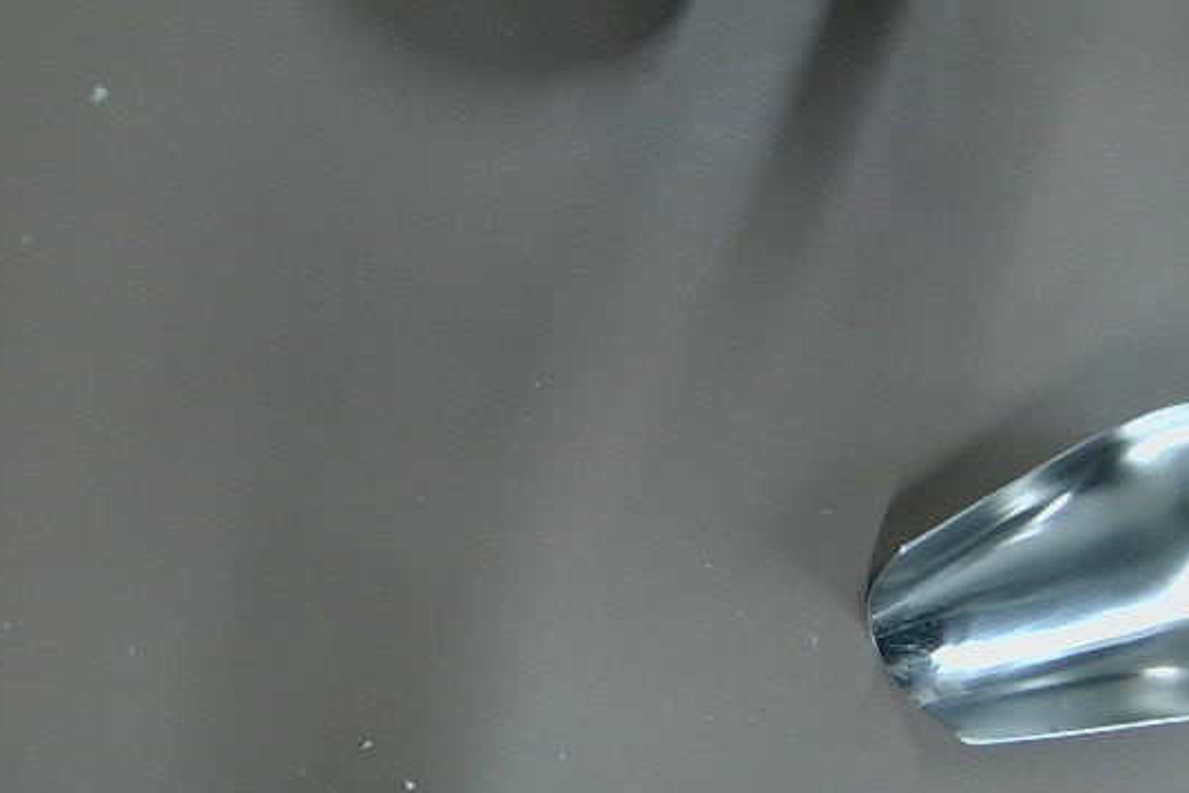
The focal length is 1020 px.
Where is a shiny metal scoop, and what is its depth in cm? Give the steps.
Pixel: (1125, 588)
Endpoints: (1081, 444), (1119, 727)
Span in the image = √((1119 - 1081)² + (727 - 444)²) = 286 px
Physical span ≈ 9.2 cm
Depth = focal length × physical span / span in the image = 1020 × 9.2 / 286 = 32.8 cm
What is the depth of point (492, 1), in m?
0.331
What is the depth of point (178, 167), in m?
0.329
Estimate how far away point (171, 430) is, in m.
0.331
